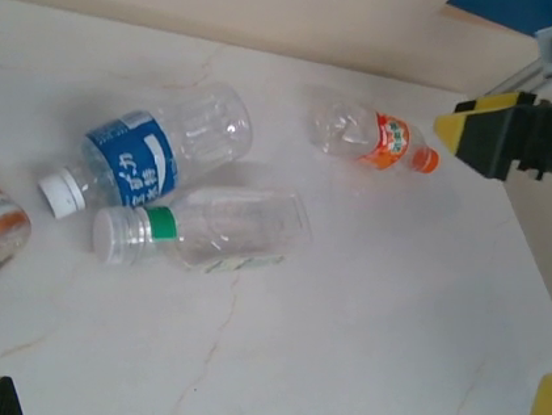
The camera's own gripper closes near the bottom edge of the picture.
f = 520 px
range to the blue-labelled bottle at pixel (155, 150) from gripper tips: 0.288 m.
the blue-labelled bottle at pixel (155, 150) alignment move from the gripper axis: Left by 0.080 m, down by 0.047 m.
